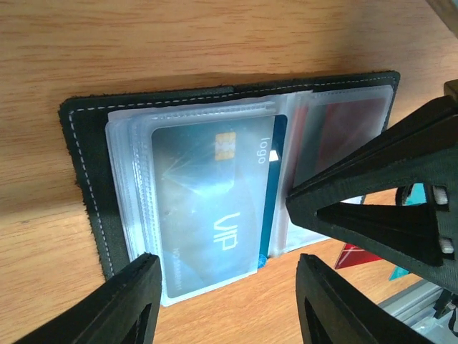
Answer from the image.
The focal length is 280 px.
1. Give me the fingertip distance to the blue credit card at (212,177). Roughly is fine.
about 35mm
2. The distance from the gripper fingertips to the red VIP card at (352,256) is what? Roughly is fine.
about 162mm
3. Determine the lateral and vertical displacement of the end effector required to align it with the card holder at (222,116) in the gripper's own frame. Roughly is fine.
3mm to the left; 45mm up
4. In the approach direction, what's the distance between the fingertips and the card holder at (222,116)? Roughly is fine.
about 27mm
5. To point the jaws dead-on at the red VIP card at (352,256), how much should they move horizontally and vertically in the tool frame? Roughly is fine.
97mm to the right; 85mm down
